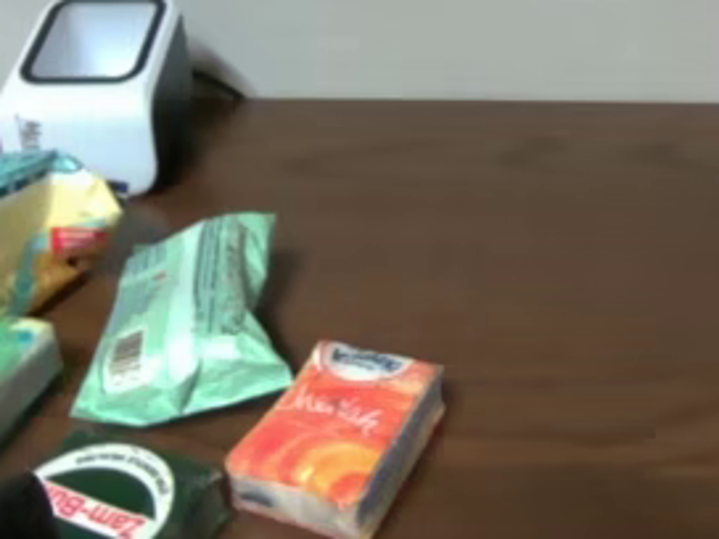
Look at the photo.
1. I'm about to grab the orange-and-white plastic packet at (323, 458). How wide is it? Answer in a sentence.
I'd estimate 2.0 inches.
2. I'd like the distance from the camera to the mint-green packet at (189, 360). Answer in a sentence.
The depth is 12.9 inches.
